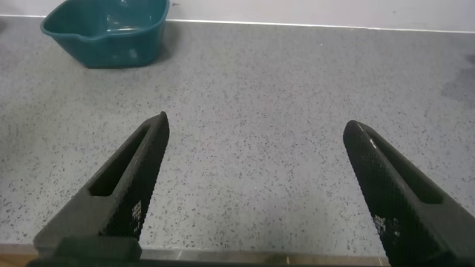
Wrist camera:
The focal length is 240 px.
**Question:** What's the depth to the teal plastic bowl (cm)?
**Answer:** 54

